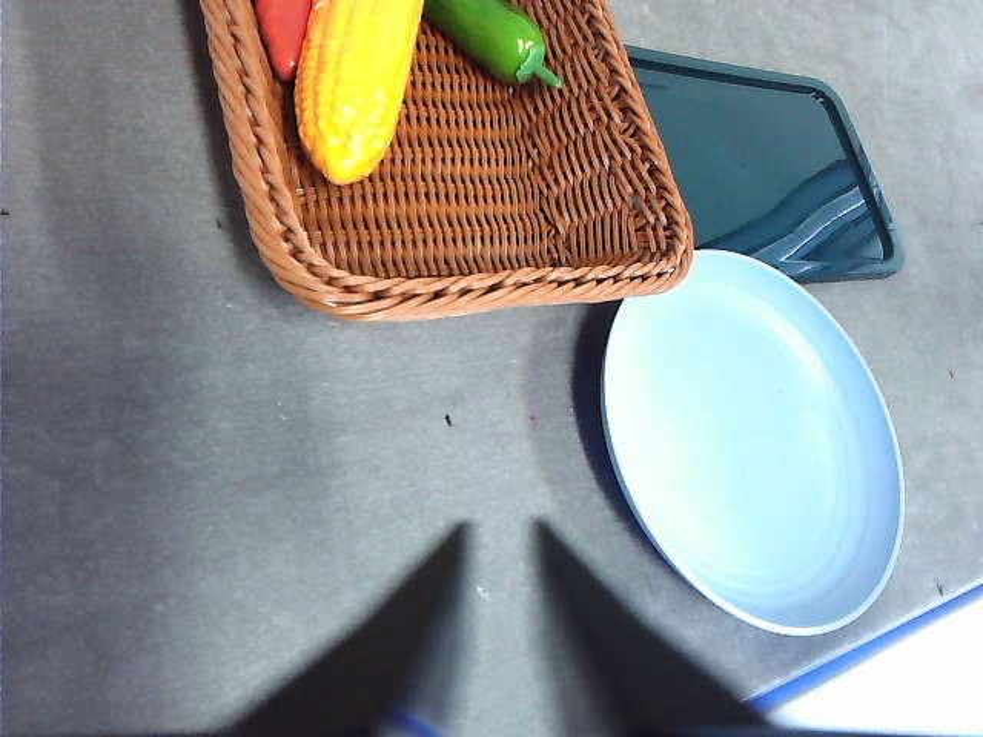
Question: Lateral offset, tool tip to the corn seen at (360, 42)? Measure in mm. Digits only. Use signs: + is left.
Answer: 59

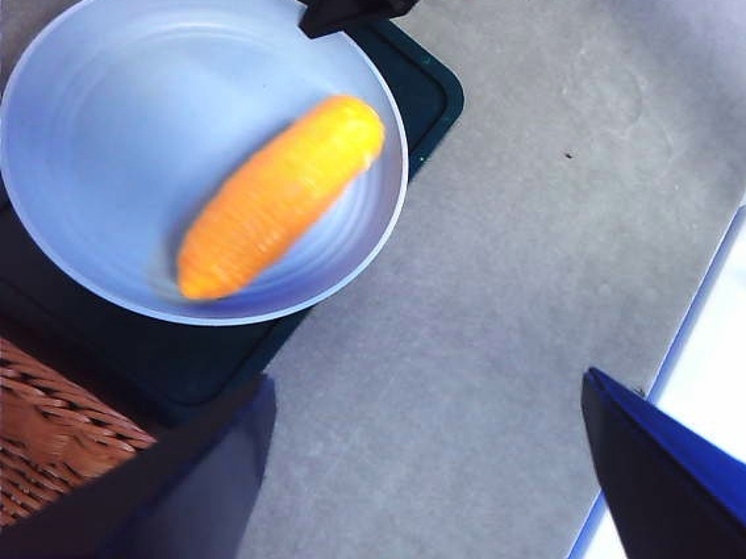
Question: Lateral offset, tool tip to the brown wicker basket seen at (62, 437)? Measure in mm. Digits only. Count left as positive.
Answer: 161

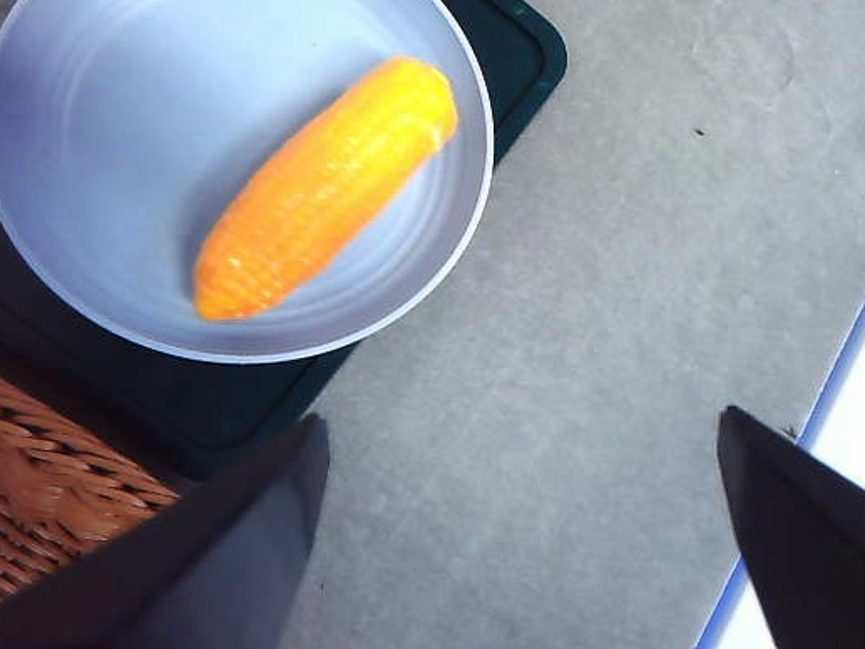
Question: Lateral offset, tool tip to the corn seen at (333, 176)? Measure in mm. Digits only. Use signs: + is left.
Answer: 79

